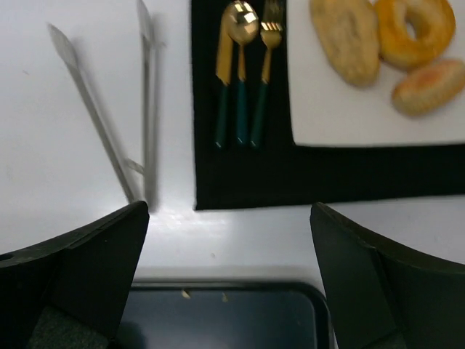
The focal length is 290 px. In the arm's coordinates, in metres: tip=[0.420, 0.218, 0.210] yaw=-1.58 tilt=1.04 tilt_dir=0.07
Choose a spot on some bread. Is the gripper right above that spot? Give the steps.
Bread: at (431, 85)
Going straight down, the gripper lands at: (254, 215)
Error right in the image ≈ 0.179 m
Error up in the image ≈ 0.126 m
Image right, in the arm's axes = (cos(yaw), sin(yaw)) = (cos(-1.58), sin(-1.58)) = (-0.009, -1.000)
Image up, in the arm's axes = (-sin(yaw), cos(yaw)) = (1.000, -0.009)
Move = error right × image right + error up × image up = 0.179 × (-0.009, -1.000) + 0.126 × (1.000, -0.009) = (0.124, -0.180) m
Goal = tip + move = (0.420, 0.218) + (0.124, -0.180) = (0.544, 0.038) m
Length of the move = √(0.124² + (-0.180)²) = 0.219 m
Lined up (within 0.02 m)? 0.219 ≥ 0.02, so no
